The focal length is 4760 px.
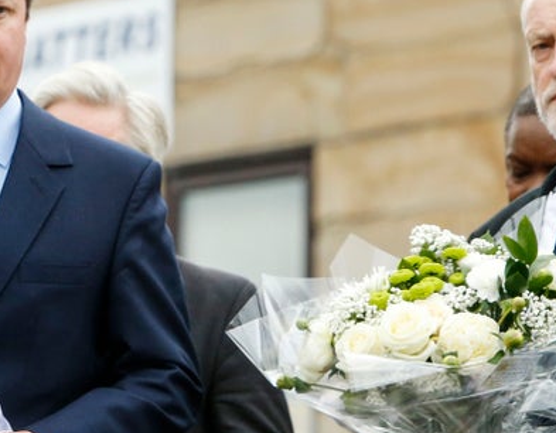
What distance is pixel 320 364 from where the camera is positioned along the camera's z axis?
10381 mm

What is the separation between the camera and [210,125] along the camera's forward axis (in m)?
25.1

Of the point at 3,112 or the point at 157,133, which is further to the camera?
the point at 157,133

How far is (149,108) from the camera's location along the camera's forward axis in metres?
13.7

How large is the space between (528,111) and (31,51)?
1258cm

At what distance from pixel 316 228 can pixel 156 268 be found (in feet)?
45.3

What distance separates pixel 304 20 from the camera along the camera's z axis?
2430cm

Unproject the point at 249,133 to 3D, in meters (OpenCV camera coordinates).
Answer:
(-0.15, -0.43, 24.85)

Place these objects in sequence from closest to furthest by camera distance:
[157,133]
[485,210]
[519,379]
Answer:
[519,379] < [157,133] < [485,210]

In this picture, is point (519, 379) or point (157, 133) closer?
point (519, 379)

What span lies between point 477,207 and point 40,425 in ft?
42.2

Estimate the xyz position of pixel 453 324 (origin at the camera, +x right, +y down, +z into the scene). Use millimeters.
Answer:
(373, 230, 10143)

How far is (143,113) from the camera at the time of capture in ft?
44.8

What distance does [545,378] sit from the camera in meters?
10.3

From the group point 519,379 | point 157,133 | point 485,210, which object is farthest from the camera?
point 485,210

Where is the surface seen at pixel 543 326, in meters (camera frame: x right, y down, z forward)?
(0.57, 0.24, 10.28)

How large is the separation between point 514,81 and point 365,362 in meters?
12.5

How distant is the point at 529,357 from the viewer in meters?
10.2

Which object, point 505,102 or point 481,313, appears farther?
point 505,102

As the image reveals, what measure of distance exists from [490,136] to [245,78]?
7.86 feet

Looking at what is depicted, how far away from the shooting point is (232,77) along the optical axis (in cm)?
2491

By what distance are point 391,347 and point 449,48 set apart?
13.1m

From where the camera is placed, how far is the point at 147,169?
10.7 m
